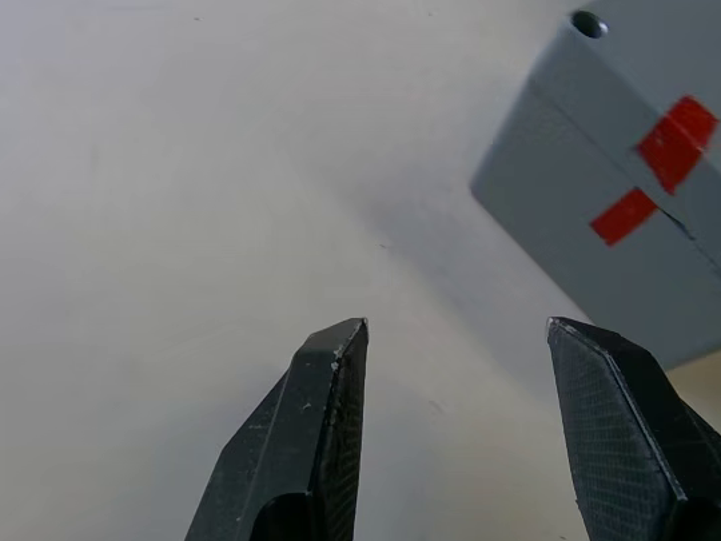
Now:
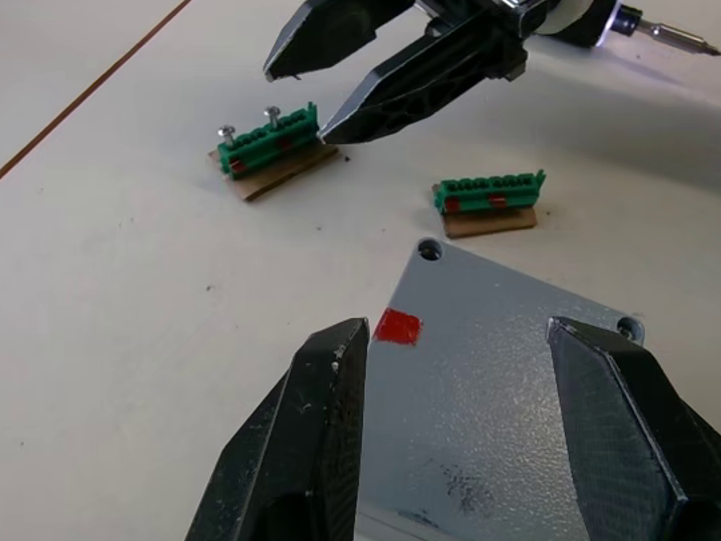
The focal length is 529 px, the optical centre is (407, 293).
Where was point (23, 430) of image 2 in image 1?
[205, 19]
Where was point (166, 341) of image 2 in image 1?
[361, 3]
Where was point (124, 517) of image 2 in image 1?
[288, 129]
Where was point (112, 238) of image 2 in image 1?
out of view
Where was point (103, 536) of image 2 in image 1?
[264, 136]
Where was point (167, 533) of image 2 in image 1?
[328, 159]
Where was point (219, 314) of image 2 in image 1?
[419, 4]
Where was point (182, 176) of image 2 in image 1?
out of view
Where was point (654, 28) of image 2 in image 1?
out of view
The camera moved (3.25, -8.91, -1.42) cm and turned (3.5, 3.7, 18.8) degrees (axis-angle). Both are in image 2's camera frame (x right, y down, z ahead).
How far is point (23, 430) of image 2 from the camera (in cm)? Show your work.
In image 1: (205, 19)
Lens distortion: too large to triangulate
Depth by eye ≈ 16.5 cm
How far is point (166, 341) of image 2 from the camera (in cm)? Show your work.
In image 1: (361, 3)
Lens distortion: small
Without the rotation = (361, 3) rotated by (-3.5, -3.7, -18.8) degrees = (244, 75)
Parallax in y = 75 - 341 = -266 px
Pixels from centre = 75 - 293 = -218 px
Depth = (focal length * move down - pixels from centre * move ahead) / parallax = (529 * (-8.91) - (-218) * (-1.42)) / (-266) = (-4713.39 - 309.56) / (-266) = -5022.95 / (-266) = 18.9 cm
